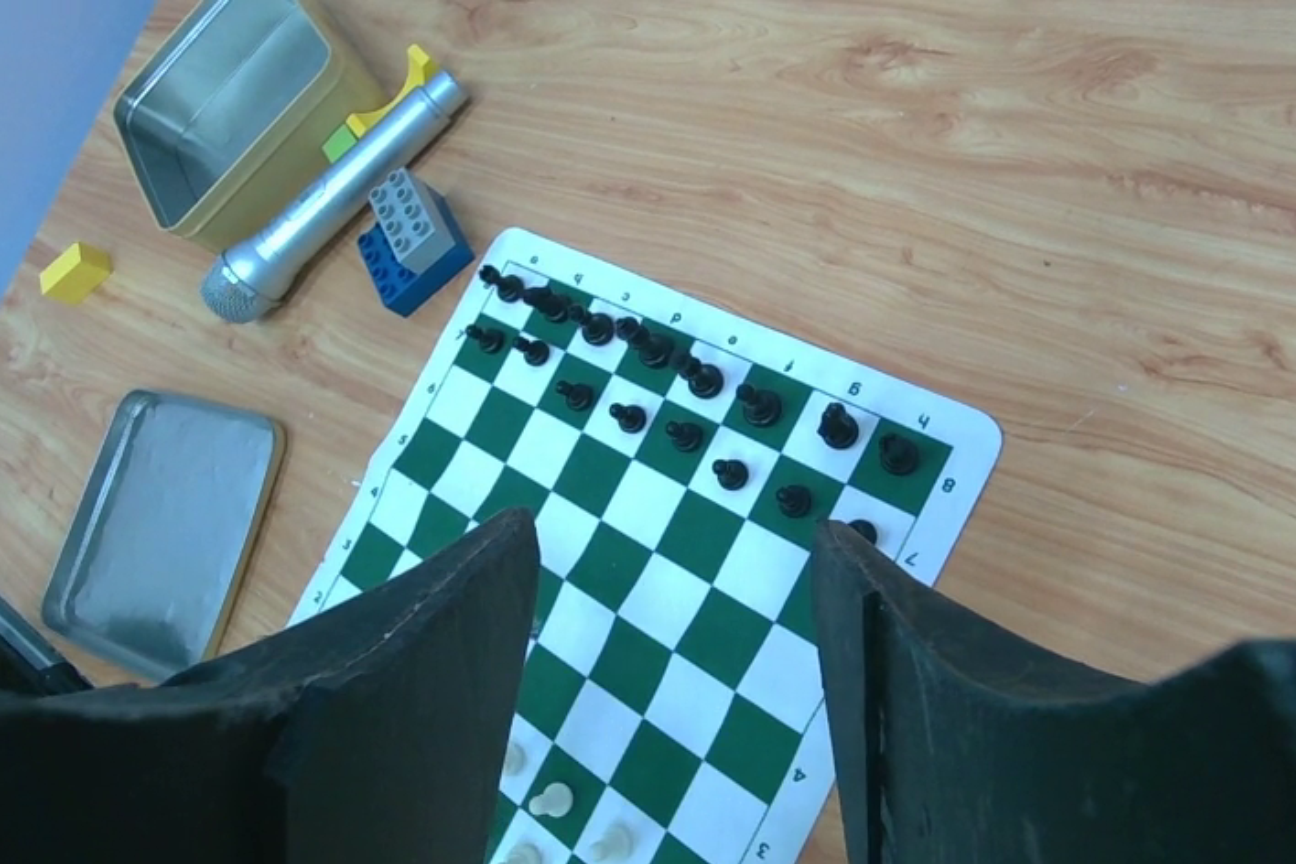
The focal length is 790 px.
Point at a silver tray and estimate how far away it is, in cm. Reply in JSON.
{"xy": [163, 531], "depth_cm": 55.7}
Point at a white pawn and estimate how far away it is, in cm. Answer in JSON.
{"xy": [551, 804], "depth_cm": 38.6}
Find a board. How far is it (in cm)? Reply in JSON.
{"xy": [669, 722], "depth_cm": 38.1}
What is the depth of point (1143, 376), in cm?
34.1
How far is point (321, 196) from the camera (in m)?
0.54
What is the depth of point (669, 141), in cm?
47.3
